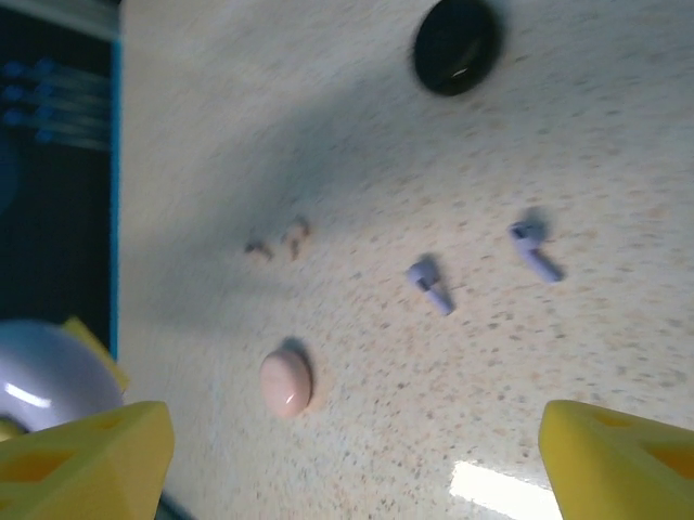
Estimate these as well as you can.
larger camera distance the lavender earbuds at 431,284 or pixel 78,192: Pixel 78,192
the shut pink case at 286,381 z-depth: 0.30 metres
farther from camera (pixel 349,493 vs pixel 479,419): Pixel 349,493
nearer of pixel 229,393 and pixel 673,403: Pixel 673,403
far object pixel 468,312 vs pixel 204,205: Pixel 204,205
